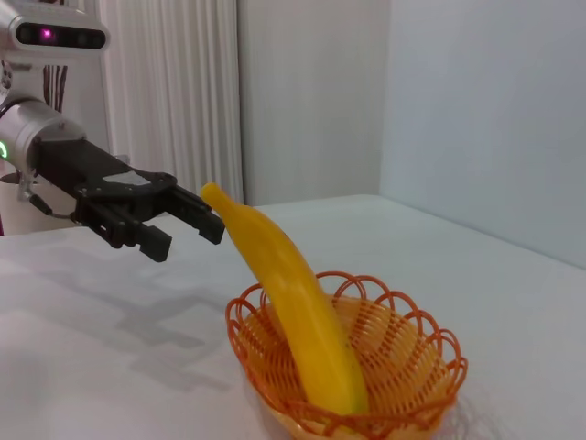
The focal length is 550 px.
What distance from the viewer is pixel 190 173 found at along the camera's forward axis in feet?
5.92

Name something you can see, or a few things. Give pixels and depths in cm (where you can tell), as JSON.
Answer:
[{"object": "banana", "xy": [293, 302]}, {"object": "basket", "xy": [412, 353], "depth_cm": 37.7}]

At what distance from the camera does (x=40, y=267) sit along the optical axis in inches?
23.44

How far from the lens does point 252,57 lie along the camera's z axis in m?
1.74

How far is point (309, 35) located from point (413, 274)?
3.083ft

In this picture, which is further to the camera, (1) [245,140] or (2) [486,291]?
(1) [245,140]

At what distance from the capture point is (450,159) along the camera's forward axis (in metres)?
0.78

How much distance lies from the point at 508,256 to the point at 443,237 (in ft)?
0.30

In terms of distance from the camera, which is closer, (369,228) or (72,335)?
(72,335)

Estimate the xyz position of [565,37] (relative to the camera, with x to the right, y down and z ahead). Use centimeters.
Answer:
(28.5, -19.7, 60.0)

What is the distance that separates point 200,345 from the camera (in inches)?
16.99

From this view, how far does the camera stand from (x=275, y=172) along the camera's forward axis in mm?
1694

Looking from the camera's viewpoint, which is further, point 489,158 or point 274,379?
point 489,158

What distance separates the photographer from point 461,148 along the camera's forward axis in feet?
2.47

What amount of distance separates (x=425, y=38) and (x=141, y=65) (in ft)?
3.49

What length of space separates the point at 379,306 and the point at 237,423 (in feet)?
0.45

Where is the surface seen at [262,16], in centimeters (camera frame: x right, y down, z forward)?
(-10.6, -59.2, 161.2)

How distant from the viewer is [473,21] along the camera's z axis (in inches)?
27.97
